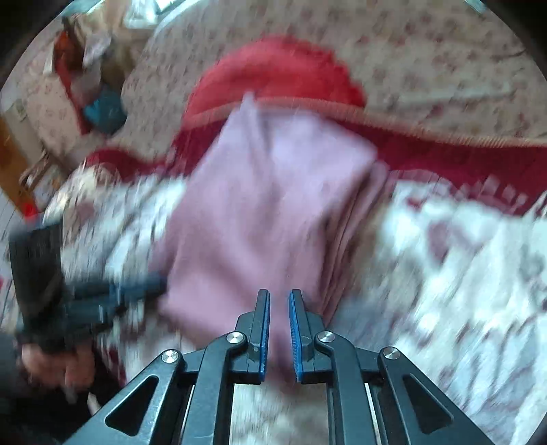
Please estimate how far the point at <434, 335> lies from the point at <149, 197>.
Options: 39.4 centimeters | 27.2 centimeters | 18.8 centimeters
39.4 centimeters

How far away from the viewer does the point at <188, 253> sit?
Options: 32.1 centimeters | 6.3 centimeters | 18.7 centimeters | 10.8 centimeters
18.7 centimeters

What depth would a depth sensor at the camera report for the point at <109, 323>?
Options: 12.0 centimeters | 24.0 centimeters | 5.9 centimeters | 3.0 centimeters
12.0 centimeters

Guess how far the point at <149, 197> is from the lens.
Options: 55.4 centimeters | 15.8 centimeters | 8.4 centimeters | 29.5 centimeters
29.5 centimeters

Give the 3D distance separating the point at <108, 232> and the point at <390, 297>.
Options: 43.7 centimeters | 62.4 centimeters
43.7 centimeters

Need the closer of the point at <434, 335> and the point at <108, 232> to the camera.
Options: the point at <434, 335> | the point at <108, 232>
the point at <434, 335>

